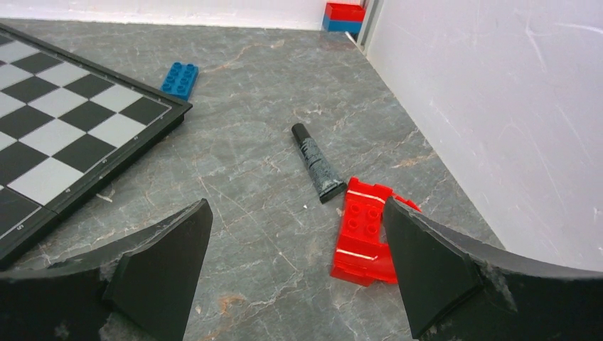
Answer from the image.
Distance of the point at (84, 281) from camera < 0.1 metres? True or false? true
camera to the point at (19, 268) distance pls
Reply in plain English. The photo places the point at (19, 268) at a depth of 0.213 metres.
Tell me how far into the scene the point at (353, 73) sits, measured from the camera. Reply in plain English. The distance between the camera and the point at (353, 73) comes out to 0.461 metres.
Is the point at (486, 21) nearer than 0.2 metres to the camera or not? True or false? false
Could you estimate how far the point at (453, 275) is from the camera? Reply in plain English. The depth of the point at (453, 275) is 0.083 metres.
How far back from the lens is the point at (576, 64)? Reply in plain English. From where the picture was taken, the point at (576, 64) is about 0.263 metres away.
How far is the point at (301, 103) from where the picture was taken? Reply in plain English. The point at (301, 103) has a depth from the camera of 0.390 metres.
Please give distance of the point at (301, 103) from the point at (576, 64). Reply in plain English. The distance separating the point at (301, 103) and the point at (576, 64) is roughly 0.269 metres.
